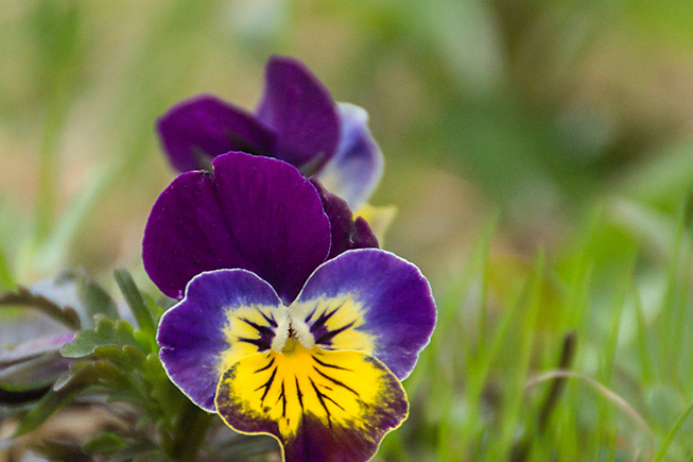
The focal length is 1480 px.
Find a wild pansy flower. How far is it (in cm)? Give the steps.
Location: (284, 313)
Edges: (184, 173), (377, 450)
Size in pixels = √((377 − 184)² + (450 − 173)²) = 338 px
True size ≈ 3.2 cm
Distance from the camera = focal length × true size ÷ size in pixels = 1480 × 3.2 ÷ 338 = 14.0 cm
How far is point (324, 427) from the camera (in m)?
0.14
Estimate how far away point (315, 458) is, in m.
0.14
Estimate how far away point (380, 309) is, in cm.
13.9
